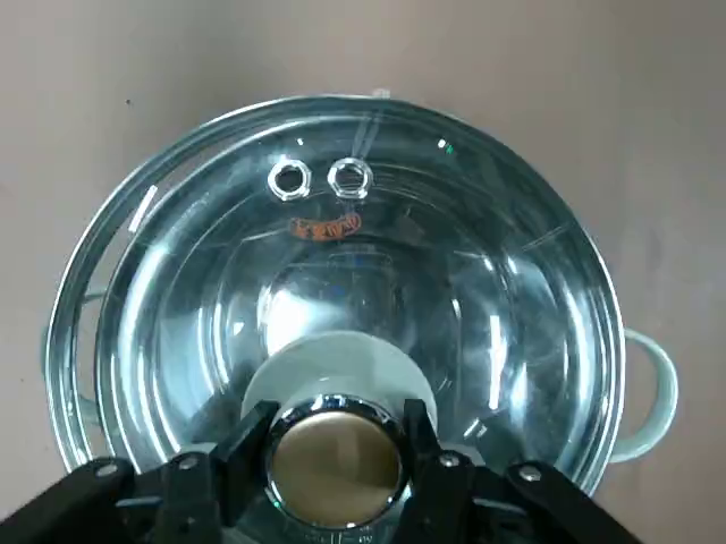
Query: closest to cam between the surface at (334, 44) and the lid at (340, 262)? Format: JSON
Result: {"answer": "lid at (340, 262)"}
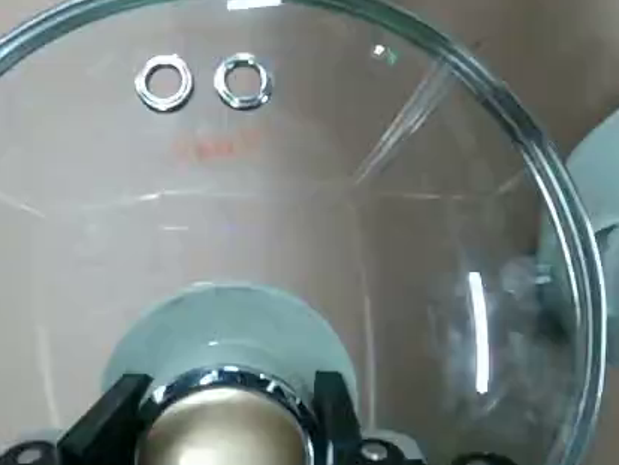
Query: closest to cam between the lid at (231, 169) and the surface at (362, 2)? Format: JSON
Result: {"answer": "surface at (362, 2)"}
